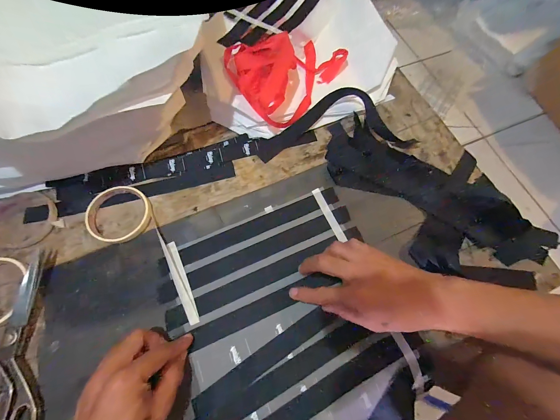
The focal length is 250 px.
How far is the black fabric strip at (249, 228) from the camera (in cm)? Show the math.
Endpoints: (182, 260), (335, 197)
True span ~ 25.1 cm
Span in the image = sqrt((335 - 182)**2 + (260 - 197)**2) = 165 px
Depth = focal length * true span / span in the image = 250 * 25.1 / 165 = 38.0 cm
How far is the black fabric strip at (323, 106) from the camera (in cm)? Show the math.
Endpoints: (260, 159), (407, 141)
True span ~ 25.2 cm
Span in the image = sqrt((407 - 260)**2 + (159 - 141)**2) = 148 px
Depth = focal length * true span / span in the image = 250 * 25.2 / 148 = 42.6 cm
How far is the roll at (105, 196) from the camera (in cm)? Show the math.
Endpoints: (85, 215), (154, 215)
True span ~ 10.2 cm
Span in the image = 154 - 85 = 69 px
Depth = focal length * true span / span in the image = 250 * 10.2 / 69 = 37.0 cm
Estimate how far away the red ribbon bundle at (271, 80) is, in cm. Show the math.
Endpoints: (223, 64), (346, 64)
True span ~ 21.1 cm
Span in the image = 346 - 223 = 123 px
Depth = focal length * true span / span in the image = 250 * 21.1 / 123 = 42.9 cm
